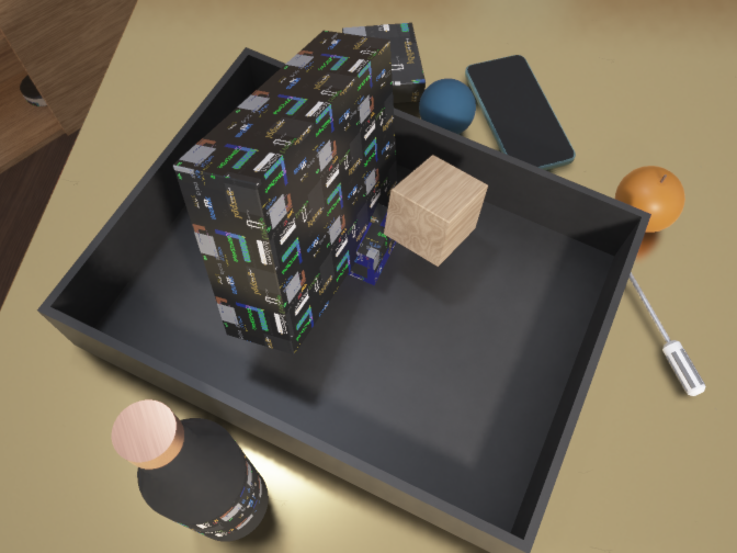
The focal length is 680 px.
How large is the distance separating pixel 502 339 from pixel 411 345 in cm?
8.1

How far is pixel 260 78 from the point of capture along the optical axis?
2.195 feet

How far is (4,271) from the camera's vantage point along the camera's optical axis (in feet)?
4.94

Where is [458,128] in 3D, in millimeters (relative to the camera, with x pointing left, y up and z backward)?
(-89, 145, -668)

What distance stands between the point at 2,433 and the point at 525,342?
0.44 meters

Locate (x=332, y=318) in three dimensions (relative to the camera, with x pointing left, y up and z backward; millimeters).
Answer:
(31, -37, -607)

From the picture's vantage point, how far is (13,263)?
151.5cm

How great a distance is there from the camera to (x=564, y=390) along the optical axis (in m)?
0.58

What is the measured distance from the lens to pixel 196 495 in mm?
392

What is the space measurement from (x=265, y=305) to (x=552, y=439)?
0.24m

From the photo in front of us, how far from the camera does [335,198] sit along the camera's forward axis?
1.682 feet

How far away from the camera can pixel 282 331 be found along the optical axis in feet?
1.63

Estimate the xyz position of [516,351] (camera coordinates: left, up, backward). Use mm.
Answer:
(-130, -66, -594)

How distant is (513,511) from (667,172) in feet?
1.10

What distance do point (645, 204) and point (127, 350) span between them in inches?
17.90

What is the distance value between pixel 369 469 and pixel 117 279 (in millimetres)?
282

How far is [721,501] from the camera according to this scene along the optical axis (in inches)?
21.27

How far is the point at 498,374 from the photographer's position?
1.918 ft
